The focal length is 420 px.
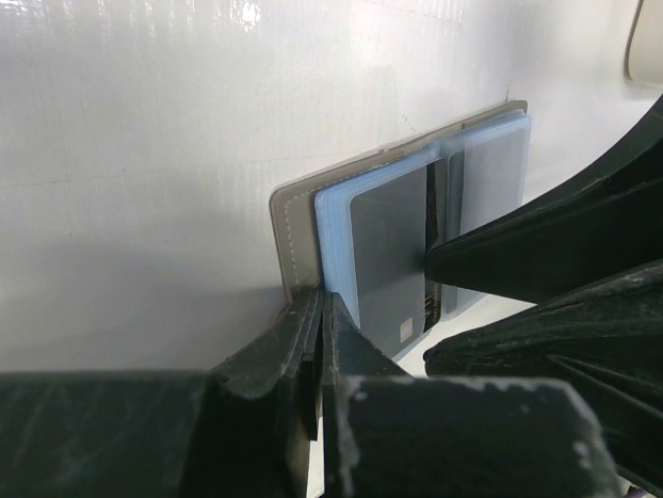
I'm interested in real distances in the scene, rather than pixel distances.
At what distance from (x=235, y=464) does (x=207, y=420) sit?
0.013 meters

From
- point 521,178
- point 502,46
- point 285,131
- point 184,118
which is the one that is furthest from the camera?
point 521,178

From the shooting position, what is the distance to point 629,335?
10.8 cm

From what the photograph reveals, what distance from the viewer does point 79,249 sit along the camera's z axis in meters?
0.099

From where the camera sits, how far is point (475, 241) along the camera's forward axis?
17.1 centimetres

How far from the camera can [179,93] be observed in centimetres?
10.3

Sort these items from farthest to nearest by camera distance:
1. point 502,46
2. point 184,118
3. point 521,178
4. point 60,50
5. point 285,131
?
point 521,178 → point 502,46 → point 285,131 → point 184,118 → point 60,50

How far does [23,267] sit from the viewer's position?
9.2 cm

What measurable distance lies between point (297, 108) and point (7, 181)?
7.6cm

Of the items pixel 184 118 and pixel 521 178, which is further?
pixel 521 178

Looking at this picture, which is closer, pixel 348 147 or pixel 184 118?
pixel 184 118

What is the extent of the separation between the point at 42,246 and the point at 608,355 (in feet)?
0.481

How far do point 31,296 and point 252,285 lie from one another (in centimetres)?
5.9

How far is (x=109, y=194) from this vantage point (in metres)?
0.099

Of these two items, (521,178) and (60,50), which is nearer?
(60,50)

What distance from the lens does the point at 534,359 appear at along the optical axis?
0.396ft

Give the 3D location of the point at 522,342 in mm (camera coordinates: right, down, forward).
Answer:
(55, 27, 119)

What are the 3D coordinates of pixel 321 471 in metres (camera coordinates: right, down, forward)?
(-0.002, 0.036, 0.067)

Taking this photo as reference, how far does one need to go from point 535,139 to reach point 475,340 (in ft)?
0.546

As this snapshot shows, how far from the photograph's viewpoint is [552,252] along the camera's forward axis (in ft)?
0.537

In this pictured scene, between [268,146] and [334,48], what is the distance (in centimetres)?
3.8

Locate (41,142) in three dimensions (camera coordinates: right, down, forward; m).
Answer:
(-0.061, -0.022, 0.087)

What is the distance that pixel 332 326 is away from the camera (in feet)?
0.344
